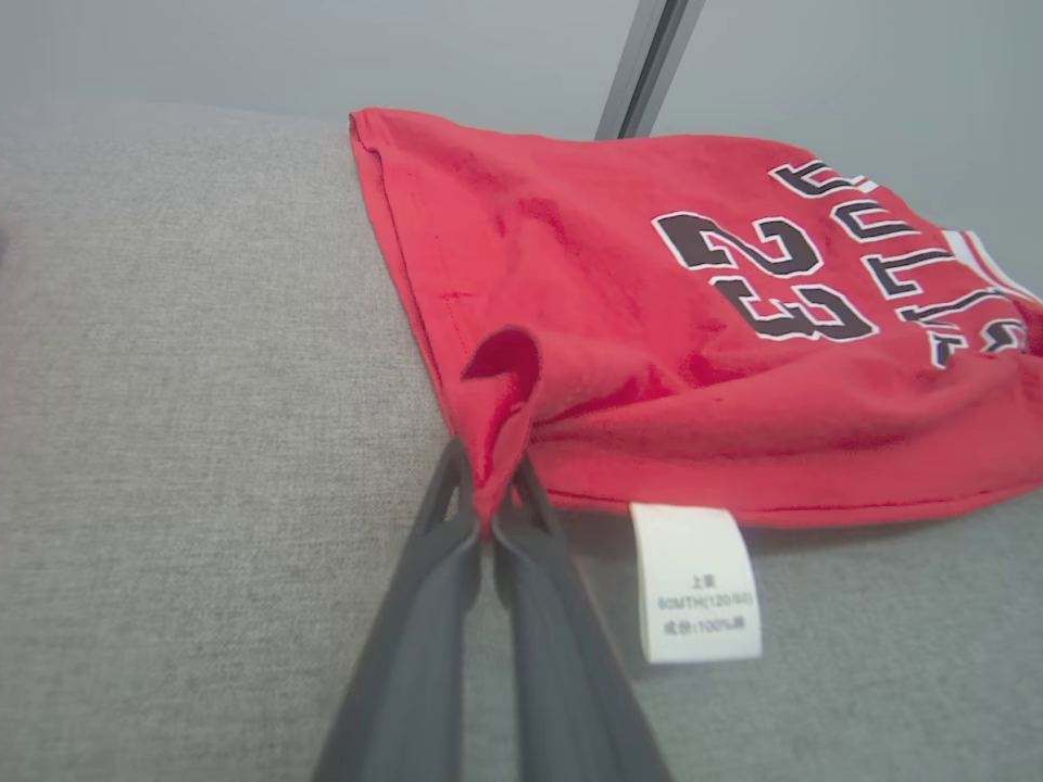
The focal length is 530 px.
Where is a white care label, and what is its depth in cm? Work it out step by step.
Position in the image: (699, 606)
Opposite edges: (690, 508), (703, 660)
Span in pixels = sqrt((703 - 690)^2 + (660 - 508)^2) = 153 px
Physical span ≈ 3.1 cm
Distance = focal length * physical span / span in pixels = 530 * 3.1 / 153 = 10.7 cm
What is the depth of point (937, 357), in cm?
19.1
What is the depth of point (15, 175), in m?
0.21
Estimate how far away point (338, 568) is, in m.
0.12
